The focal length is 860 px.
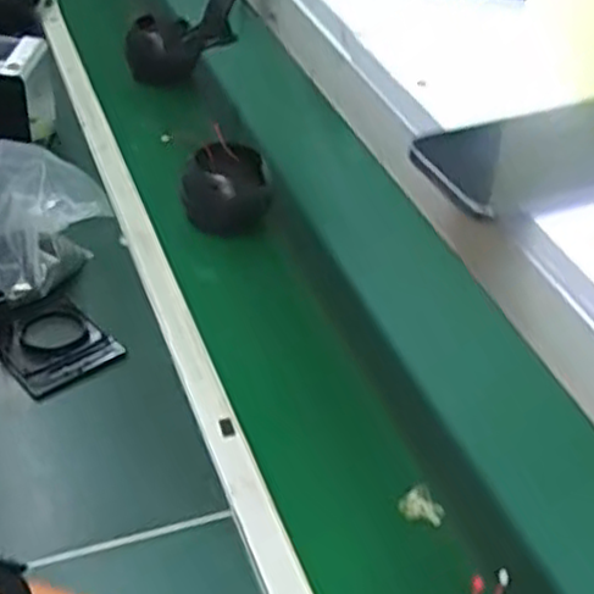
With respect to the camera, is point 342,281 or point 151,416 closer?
point 151,416

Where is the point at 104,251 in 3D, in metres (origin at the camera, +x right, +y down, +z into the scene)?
(-0.262, -0.061, 1.170)

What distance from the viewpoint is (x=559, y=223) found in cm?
39.0

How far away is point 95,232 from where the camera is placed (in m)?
1.181

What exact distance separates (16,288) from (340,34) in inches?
23.73

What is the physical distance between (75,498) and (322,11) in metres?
0.516

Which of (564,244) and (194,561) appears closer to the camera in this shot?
(564,244)

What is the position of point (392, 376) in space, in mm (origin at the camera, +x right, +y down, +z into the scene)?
(128, 107, 1149)

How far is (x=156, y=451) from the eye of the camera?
0.874 m

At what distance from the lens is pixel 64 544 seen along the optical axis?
0.796m

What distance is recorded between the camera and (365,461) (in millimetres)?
1143

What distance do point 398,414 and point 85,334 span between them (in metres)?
0.423

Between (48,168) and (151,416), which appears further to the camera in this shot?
(48,168)

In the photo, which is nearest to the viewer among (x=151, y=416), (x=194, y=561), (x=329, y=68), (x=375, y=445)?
(x=329, y=68)

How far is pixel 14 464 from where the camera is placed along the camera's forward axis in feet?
2.849

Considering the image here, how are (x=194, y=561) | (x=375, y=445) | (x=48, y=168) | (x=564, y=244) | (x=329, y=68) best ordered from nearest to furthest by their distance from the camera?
(x=564, y=244), (x=329, y=68), (x=194, y=561), (x=48, y=168), (x=375, y=445)

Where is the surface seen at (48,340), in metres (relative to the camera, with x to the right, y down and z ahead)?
(-0.291, 0.052, 1.003)

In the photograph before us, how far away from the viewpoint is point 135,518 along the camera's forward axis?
0.817 metres

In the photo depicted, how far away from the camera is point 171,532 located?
2.673 ft

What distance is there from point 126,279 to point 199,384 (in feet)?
0.704

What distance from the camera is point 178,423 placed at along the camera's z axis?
90.5 centimetres

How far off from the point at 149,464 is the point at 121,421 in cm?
6.6

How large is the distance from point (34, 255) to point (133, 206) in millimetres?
239
